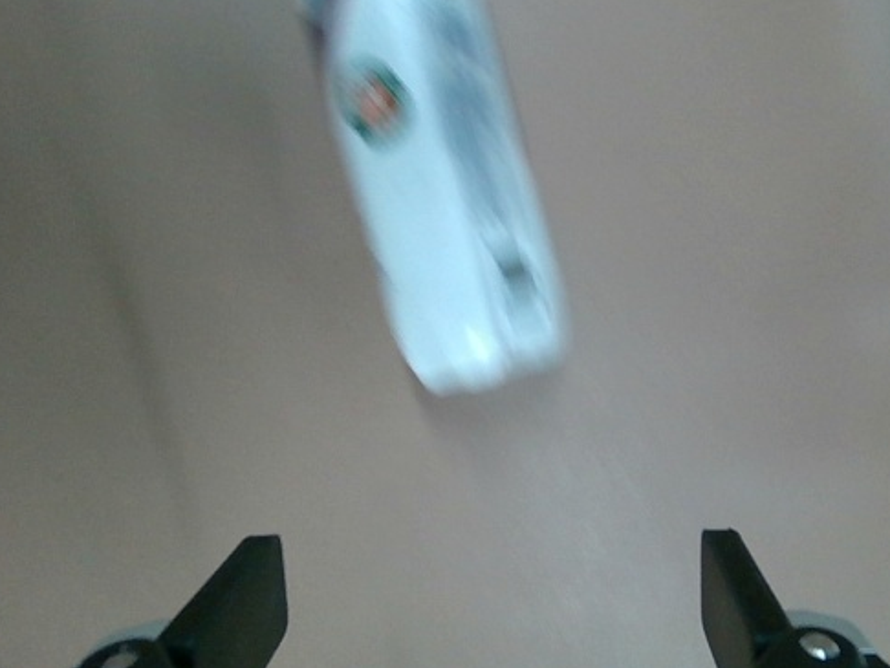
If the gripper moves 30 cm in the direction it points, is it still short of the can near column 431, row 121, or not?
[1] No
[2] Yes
1
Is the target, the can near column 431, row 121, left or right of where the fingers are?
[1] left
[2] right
1
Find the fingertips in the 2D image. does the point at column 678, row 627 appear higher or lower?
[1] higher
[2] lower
2
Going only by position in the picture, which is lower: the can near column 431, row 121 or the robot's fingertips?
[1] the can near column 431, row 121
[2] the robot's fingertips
2
